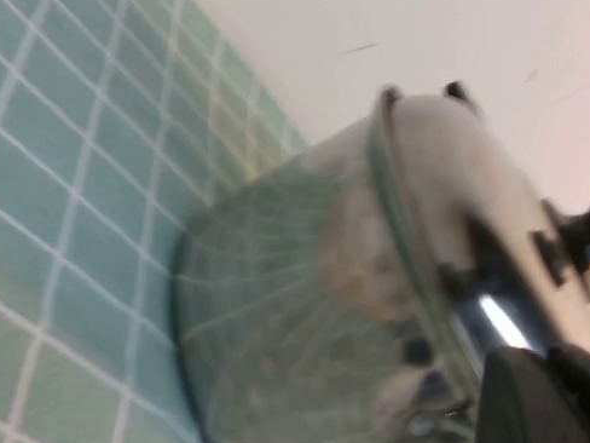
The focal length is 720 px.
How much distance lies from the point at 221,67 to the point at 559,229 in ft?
1.04

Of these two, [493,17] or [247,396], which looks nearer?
[247,396]

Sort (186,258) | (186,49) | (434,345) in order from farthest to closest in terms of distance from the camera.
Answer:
(186,49)
(186,258)
(434,345)

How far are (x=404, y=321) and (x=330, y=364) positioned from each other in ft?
0.13

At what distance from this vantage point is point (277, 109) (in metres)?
0.65

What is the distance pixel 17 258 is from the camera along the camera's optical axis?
0.28 metres

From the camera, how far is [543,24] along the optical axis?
0.62 metres

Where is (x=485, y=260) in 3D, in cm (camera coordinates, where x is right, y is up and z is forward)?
(7.4, -1.5, 28.7)

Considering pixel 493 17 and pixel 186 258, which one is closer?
pixel 186 258

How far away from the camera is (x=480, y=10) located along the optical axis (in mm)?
608

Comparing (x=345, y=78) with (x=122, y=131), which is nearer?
(x=122, y=131)

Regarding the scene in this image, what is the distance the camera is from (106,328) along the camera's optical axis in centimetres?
31.0

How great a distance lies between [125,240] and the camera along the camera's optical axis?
352 mm

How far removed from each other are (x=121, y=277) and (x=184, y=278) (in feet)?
0.13

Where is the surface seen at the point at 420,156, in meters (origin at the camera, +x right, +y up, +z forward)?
(0.054, 0.028, 0.314)

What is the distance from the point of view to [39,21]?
376 millimetres

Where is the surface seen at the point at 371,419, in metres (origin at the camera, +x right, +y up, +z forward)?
(0.031, -0.082, 0.303)

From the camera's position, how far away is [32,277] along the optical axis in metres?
0.28

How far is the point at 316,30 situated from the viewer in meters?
0.61

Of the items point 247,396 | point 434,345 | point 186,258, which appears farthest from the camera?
point 186,258

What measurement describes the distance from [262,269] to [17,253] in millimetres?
109

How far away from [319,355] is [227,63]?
347 mm

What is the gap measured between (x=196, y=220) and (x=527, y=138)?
40.9 cm
